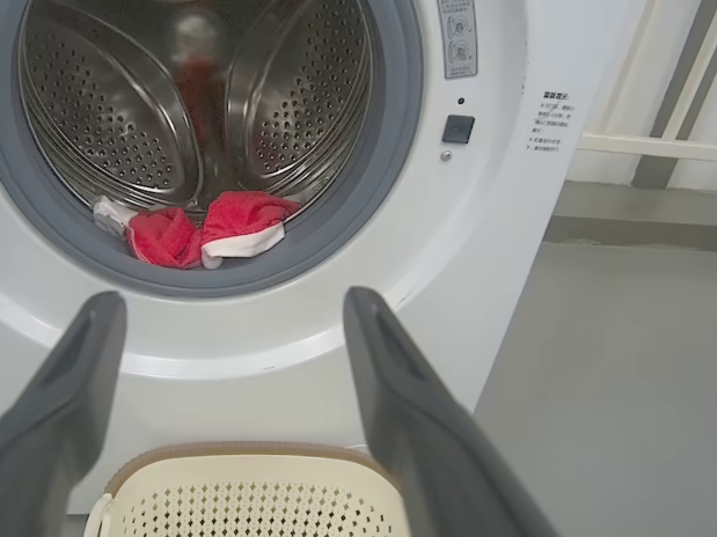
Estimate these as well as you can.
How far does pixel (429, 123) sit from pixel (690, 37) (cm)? Approximately 139.0 centimetres.
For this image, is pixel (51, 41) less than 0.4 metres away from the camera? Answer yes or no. No.
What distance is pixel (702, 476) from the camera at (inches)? Approximately 35.2 inches.
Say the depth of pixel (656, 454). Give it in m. Approximately 0.917 metres.
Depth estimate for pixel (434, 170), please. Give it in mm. Approximately 481 millimetres.
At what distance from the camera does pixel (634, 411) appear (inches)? Approximately 39.2 inches.
